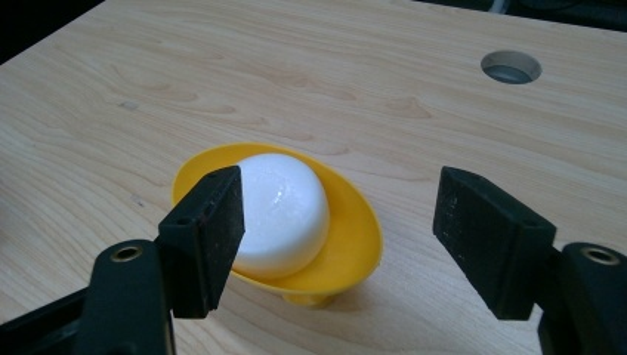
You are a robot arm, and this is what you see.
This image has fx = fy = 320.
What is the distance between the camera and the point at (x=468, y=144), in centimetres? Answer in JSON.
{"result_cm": 24.8}
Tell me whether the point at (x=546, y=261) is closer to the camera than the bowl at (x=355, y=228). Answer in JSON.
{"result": true}
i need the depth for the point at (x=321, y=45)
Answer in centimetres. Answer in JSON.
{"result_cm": 34.6}
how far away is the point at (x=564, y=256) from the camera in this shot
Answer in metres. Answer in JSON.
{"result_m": 0.066}
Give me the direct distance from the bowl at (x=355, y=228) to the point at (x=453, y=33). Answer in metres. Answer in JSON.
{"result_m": 0.268}
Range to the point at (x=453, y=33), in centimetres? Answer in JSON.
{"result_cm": 33.1}
